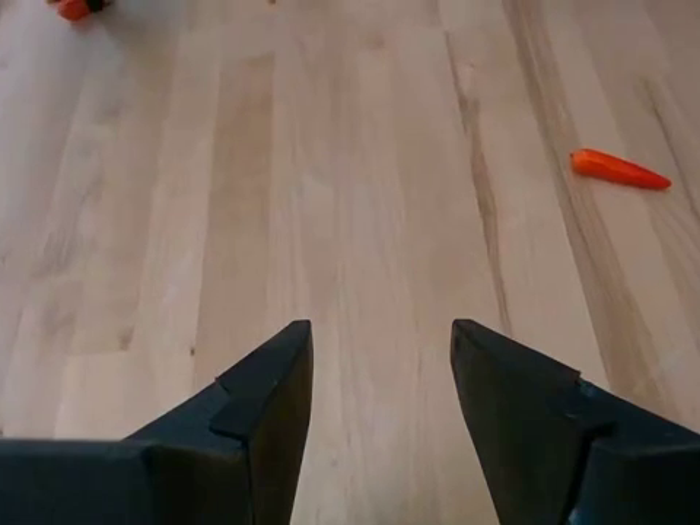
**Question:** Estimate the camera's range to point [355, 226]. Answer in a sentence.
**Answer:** The camera sees point [355, 226] at a depth of 31.1 cm.

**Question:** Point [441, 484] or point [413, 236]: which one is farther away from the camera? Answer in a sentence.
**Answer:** Out of point [441, 484] and point [413, 236], the one further from the camera is point [413, 236].

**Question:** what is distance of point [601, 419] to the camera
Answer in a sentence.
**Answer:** The camera's distance to point [601, 419] comes out to 6.2 cm.

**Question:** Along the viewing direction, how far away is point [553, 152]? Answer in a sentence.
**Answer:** Point [553, 152] has a depth from the camera of 30.7 cm.

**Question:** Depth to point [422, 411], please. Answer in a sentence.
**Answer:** Point [422, 411] appears at a camera distance of 25.5 cm.

